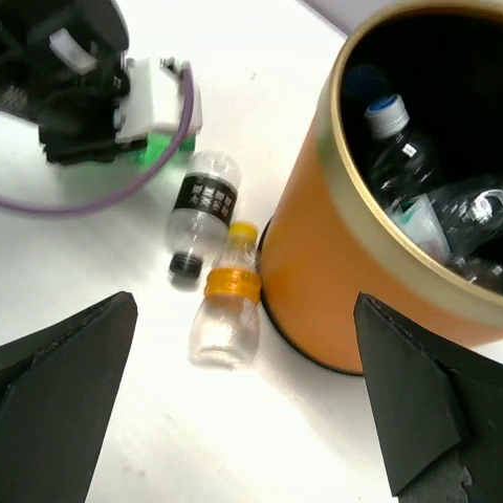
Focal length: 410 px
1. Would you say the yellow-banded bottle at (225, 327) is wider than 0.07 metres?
No.
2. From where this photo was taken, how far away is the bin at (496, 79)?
From the lens, the bin at (496, 79) is about 31.4 centimetres away.
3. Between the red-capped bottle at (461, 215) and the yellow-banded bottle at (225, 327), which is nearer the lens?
Between the yellow-banded bottle at (225, 327) and the red-capped bottle at (461, 215), the one closer to the camera is the red-capped bottle.
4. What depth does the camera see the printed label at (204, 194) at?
The depth of the printed label at (204, 194) is 42.0 centimetres.
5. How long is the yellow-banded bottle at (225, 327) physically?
The object referred to as the yellow-banded bottle at (225, 327) is roughly 13.0 centimetres long.
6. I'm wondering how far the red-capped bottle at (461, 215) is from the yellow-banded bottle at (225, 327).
Going straight from the yellow-banded bottle at (225, 327) to the red-capped bottle at (461, 215) covers 22.2 centimetres.
